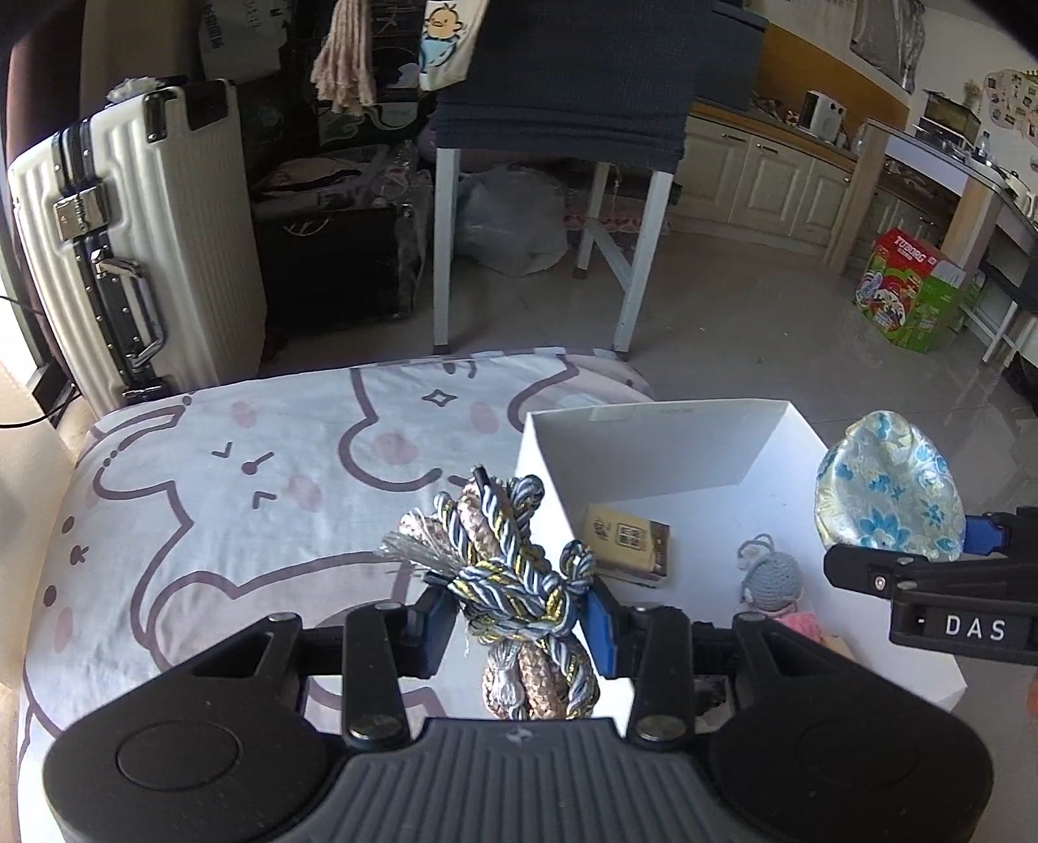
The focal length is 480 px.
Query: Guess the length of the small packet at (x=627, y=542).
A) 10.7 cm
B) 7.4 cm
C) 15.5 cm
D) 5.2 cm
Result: B
